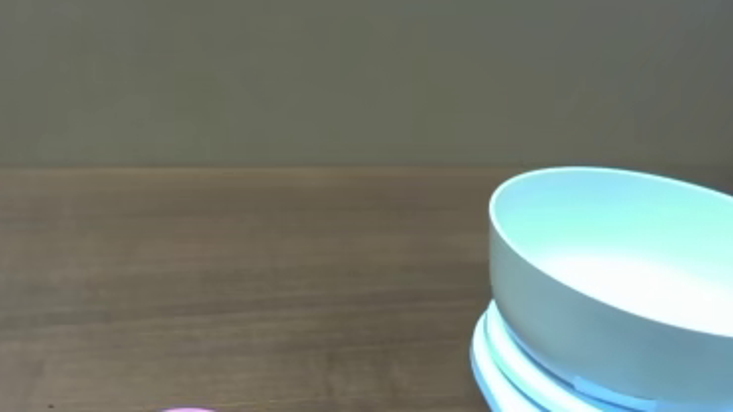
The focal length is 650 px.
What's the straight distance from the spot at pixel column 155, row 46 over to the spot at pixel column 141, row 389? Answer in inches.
It's about 13.0 inches.
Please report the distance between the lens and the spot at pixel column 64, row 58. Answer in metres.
Looks like 0.540 metres.
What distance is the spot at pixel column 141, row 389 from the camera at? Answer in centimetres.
About 33.4 centimetres from the camera.
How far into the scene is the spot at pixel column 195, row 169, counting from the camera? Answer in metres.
The camera is 0.596 metres from the spot at pixel column 195, row 169.
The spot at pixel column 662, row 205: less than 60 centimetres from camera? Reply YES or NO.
YES
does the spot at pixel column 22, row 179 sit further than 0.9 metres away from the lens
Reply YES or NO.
NO
